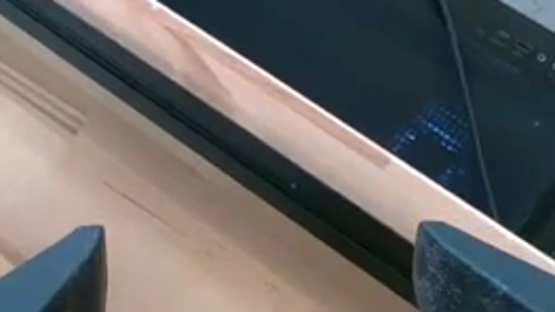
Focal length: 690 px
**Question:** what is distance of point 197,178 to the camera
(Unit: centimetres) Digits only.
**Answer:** 31.1

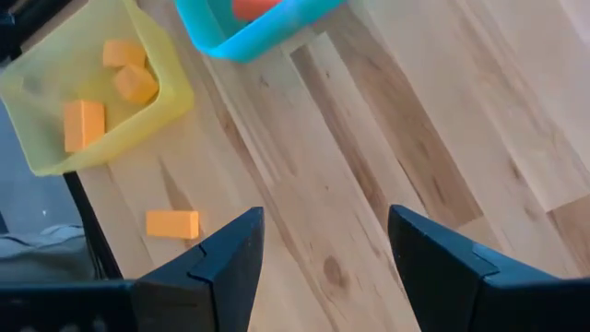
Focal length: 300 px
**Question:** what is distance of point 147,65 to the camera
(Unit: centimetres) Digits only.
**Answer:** 35.3

